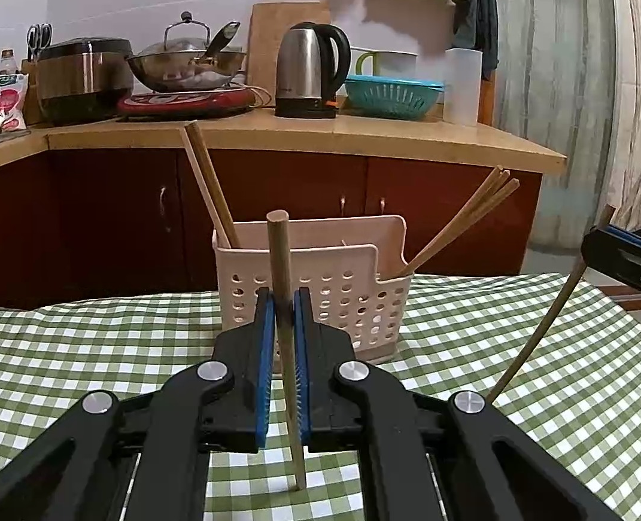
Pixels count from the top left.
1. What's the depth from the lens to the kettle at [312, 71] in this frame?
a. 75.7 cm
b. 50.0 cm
a.
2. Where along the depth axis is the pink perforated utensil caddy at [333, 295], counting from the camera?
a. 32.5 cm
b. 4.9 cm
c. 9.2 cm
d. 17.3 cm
a.
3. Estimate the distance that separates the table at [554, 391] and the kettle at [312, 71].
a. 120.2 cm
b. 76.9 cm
b.
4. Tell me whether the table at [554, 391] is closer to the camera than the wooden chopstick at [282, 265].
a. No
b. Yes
a.
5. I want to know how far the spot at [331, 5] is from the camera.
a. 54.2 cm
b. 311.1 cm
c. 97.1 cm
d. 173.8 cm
c.
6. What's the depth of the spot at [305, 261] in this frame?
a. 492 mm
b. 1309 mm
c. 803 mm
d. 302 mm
d.
